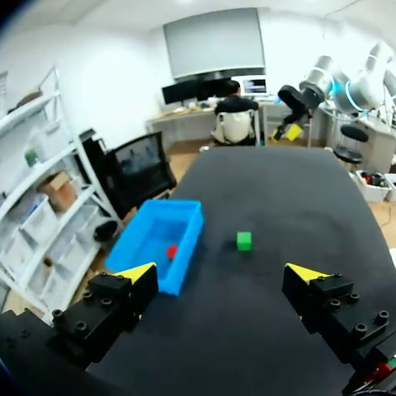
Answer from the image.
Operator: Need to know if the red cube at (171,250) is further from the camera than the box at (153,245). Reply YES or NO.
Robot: NO
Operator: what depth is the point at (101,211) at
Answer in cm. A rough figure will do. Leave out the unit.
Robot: 156
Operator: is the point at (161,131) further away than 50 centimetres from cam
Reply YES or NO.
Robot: YES
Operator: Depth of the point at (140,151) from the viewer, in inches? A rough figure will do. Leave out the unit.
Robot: 44
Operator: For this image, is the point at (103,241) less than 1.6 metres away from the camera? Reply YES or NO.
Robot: YES
